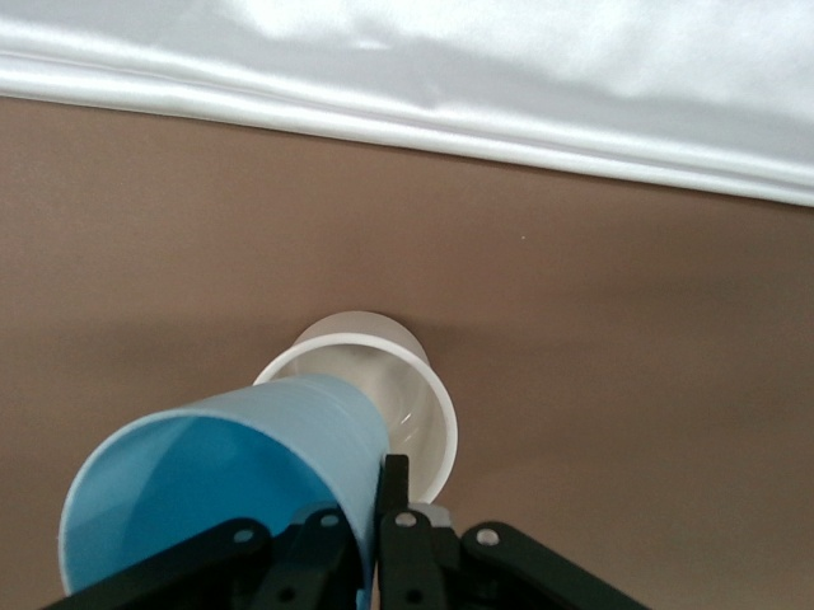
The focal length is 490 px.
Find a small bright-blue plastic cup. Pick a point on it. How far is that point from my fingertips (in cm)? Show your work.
Where the fingertips would meet: pixel (380, 496), depth ≈ 16.4 cm
Small bright-blue plastic cup: pixel (270, 450), depth ≈ 19.5 cm
Ahead = object depth - fingertip depth = 19.5 - 16.4 = 3.1 cm
Right of the fingertips ≈ -4.6 cm
Down from the fingertips ≈ -0.7 cm
Distance = √(ahead² + right² + down²) = √(3.1² + (-4.6)² + (-0.7)²) = 5.6 cm
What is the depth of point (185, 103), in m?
0.256
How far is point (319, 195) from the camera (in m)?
0.275
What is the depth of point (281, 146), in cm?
27.0
